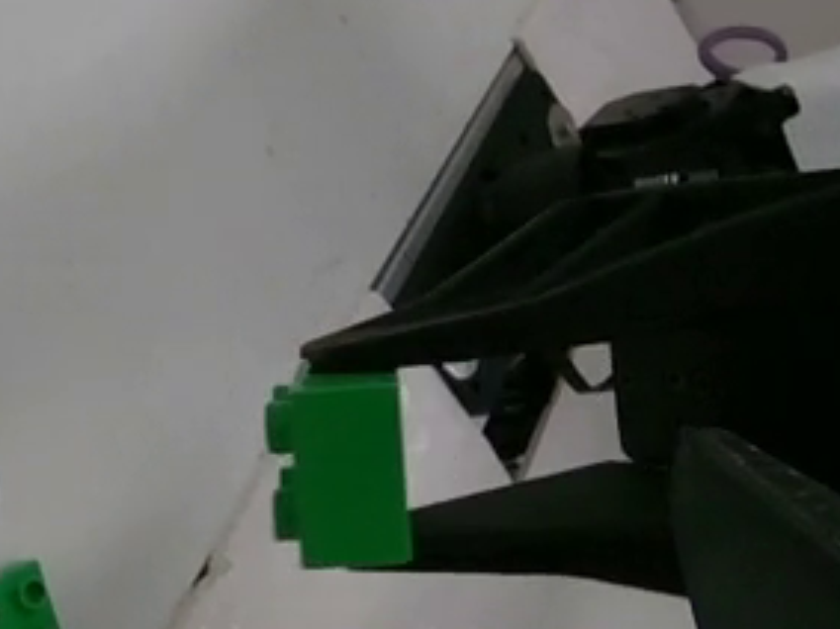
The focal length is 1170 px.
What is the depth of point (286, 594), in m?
0.424
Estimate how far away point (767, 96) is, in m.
0.452
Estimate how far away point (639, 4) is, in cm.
74.1
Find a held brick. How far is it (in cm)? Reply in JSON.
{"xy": [351, 467], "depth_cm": 19.7}
